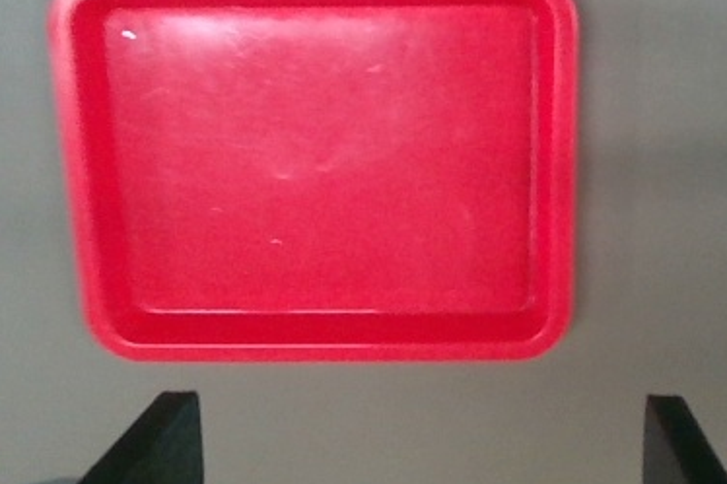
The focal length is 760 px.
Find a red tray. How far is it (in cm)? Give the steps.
Location: (323, 158)
Edges: (67, 166), (575, 162)
Size in the image = √((575 − 67)² + (166 − 162)²) = 508 px
Real size ≈ 33.2 cm
Distance from the camera = focal length × real size ÷ size in the image = 760 × 33.2 ÷ 508 = 49.7 cm
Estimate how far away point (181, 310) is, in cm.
53.8
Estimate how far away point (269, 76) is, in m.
0.50
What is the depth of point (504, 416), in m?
0.56
